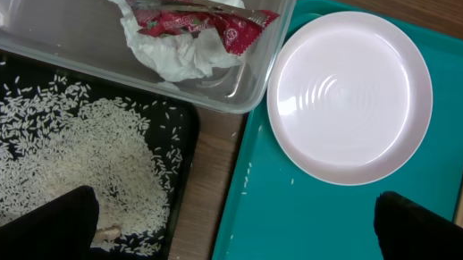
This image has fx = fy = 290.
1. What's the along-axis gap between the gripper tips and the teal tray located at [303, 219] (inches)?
6.4 inches.
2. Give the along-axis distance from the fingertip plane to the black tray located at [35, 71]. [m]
0.206 metres.
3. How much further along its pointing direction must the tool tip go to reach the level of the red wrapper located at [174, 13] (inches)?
7.4 inches.
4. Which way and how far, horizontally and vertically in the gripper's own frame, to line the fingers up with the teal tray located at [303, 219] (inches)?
Right 2.9 inches; down 7.6 inches.
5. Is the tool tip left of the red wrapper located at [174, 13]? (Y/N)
N.
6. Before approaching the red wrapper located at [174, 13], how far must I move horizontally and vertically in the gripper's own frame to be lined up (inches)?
Left 2.1 inches; up 1.1 inches.
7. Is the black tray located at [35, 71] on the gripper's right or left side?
Left.
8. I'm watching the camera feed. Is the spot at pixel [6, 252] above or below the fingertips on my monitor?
Below.
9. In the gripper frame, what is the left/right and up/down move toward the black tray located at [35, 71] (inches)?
Left 8.1 inches; down 1.2 inches.
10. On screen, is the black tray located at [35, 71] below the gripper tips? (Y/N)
N.
